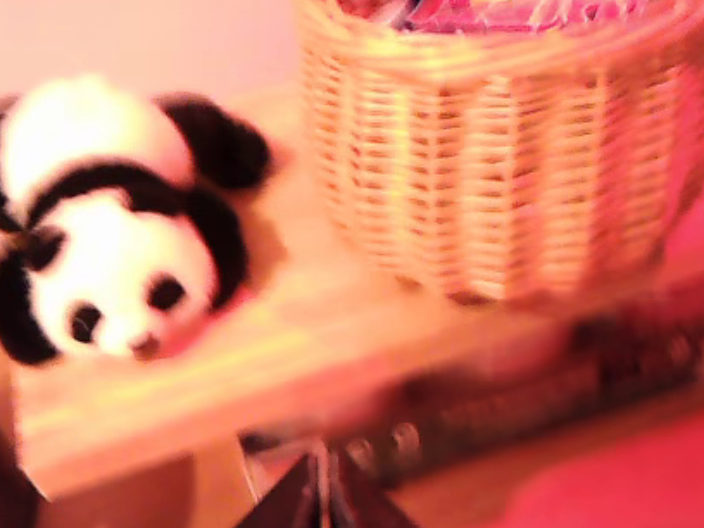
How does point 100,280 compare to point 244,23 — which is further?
point 244,23

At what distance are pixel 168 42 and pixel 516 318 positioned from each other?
376 millimetres

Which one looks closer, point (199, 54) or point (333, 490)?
point (333, 490)

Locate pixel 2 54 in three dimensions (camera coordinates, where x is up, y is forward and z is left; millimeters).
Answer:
(142, 528, 236)

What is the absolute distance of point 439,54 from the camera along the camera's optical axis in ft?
0.898

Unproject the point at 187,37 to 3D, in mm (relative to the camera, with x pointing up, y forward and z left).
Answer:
(168, 585, 122)

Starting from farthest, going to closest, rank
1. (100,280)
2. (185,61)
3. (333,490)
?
(185,61)
(100,280)
(333,490)

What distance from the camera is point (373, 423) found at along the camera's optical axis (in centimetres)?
36.6

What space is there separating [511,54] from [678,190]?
97mm

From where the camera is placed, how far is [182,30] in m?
0.581

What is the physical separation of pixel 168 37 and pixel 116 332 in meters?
0.352

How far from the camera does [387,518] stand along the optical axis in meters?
0.104

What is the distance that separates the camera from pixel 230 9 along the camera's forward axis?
1.943 ft

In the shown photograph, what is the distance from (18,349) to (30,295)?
23 millimetres

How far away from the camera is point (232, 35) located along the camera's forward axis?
0.601 metres

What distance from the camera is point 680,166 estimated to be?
311 millimetres

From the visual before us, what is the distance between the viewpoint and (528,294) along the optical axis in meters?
0.318

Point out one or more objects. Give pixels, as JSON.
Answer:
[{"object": "shelf", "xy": [252, 352]}, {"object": "basket", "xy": [527, 144]}]
